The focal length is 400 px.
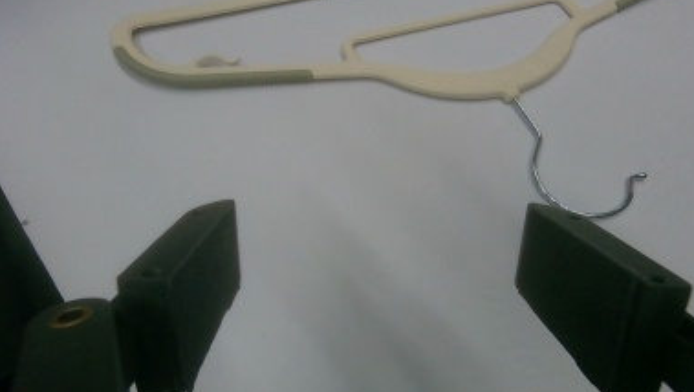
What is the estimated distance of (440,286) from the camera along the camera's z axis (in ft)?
0.56

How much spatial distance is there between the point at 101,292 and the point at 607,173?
9.53 inches

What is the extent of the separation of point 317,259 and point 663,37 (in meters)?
0.25

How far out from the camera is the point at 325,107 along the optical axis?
21.8 cm

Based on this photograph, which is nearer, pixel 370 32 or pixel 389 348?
pixel 389 348

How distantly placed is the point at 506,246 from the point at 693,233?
0.09 meters

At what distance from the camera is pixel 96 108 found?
218mm

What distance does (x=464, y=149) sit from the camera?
0.20 meters

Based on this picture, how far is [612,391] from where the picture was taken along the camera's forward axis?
72 millimetres

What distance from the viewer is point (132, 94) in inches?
8.78

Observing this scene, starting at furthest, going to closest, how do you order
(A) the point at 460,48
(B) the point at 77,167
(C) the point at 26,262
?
(A) the point at 460,48 > (B) the point at 77,167 > (C) the point at 26,262

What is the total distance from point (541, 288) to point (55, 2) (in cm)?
33.0

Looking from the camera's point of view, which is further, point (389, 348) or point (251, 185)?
point (251, 185)

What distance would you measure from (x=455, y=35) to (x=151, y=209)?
0.20m

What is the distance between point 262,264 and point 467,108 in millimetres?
136

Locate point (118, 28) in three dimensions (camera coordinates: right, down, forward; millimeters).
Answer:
(-143, -105, 246)

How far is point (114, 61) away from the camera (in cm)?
23.6

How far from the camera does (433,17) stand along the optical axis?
0.26 metres

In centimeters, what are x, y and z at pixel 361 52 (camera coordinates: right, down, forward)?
(0.9, -8.7, 24.0)

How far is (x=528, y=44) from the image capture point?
244 millimetres

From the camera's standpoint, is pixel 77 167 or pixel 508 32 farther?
pixel 508 32

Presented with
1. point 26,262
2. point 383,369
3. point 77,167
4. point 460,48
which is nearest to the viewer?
point 383,369

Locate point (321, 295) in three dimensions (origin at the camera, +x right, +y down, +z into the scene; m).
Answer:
(-0.011, 0.042, 0.168)
